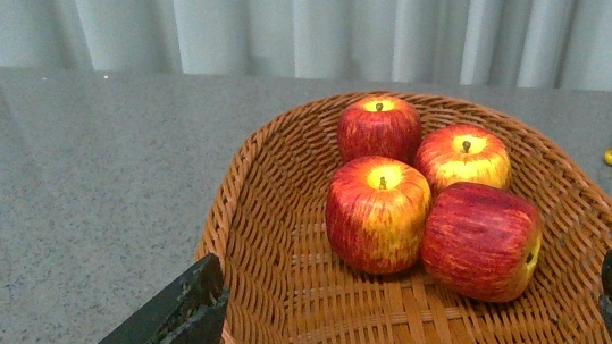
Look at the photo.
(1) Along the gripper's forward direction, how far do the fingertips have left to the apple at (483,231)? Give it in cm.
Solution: 11.5 cm.
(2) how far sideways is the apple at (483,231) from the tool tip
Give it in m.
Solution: Looks like 0.056 m right.
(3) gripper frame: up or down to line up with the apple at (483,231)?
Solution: Shift down.
